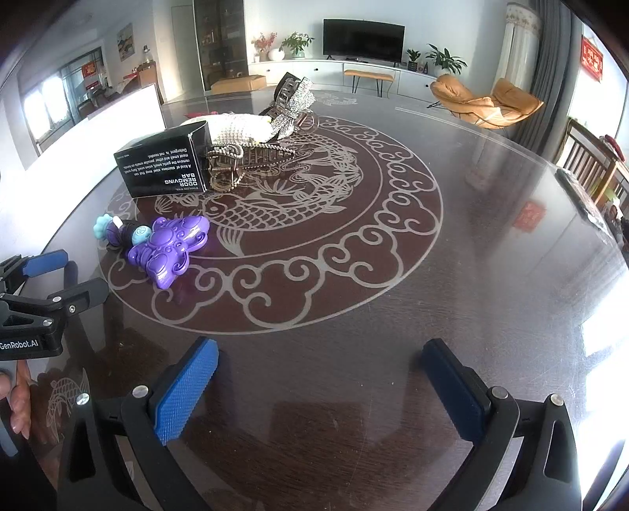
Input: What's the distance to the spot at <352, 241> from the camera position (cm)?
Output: 16.7 cm
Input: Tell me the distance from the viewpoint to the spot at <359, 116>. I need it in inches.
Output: 13.0 in
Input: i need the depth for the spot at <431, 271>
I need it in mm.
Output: 152 mm
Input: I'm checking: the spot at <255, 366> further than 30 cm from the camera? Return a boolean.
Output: false
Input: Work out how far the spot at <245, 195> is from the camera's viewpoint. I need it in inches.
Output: 7.8 in
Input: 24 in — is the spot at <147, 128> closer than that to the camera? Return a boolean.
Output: true
